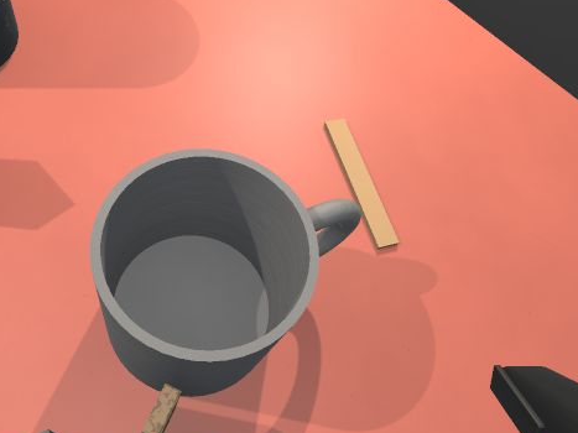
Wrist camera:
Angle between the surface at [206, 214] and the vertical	0 deg
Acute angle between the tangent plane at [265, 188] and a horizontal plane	90 deg
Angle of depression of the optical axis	60 deg
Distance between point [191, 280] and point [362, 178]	113 mm
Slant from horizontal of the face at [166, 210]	90 deg
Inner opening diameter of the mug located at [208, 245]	73 mm
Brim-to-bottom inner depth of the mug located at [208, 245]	73 mm
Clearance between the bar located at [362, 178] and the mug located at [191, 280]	40 mm
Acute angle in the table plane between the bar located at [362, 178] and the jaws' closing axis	74 deg
